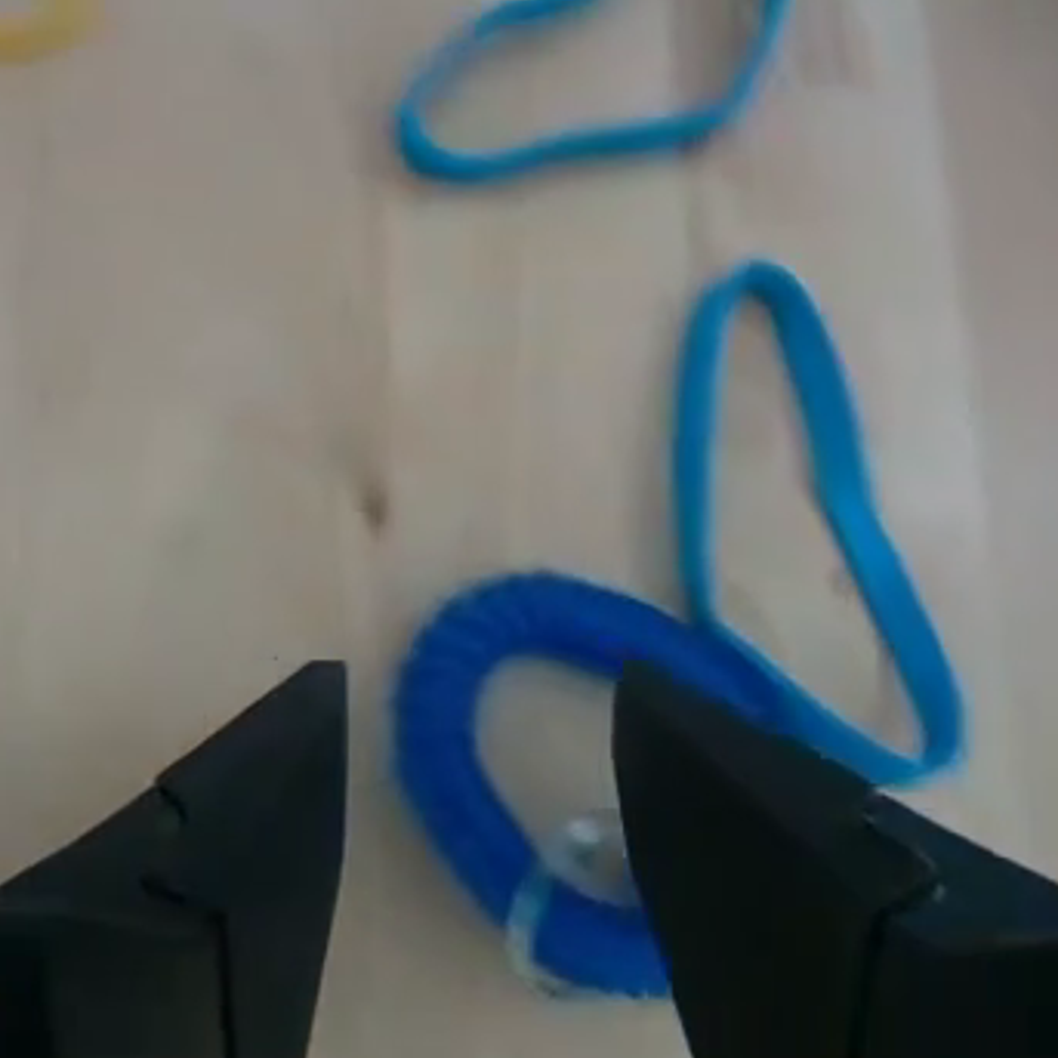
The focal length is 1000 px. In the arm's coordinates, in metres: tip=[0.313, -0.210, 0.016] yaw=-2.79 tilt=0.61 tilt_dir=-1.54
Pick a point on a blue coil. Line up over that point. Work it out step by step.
Blue coil: pixel (467, 754)
Where the gripper would land: (438, 715)
Gap right in the picture ≈ 0.004 m
Gap up in the picture ≈ -0.005 m
Picture right, in the arm's axes = (cos(yaw), sin(yaw)) = (cos(-2.79), sin(-2.79)) = (-0.939, -0.344)
Picture up, in the arm's axes = (-sin(yaw), cos(yaw)) = (0.344, -0.939)
Move = gap right × picture right + gap up × picture up = 0.004 × (-0.939, -0.344) + (-0.005) × (0.344, -0.939) = (-0.005, 0.003) m
New position = tip + move = (0.313, -0.210) + (-0.005, 0.003) = (0.308, -0.207) m
Distance to move = √((-0.005)² + 0.003²) = 0.006 m
Lined up already (within 0.02 m)? 0.006 < 0.02, so yes
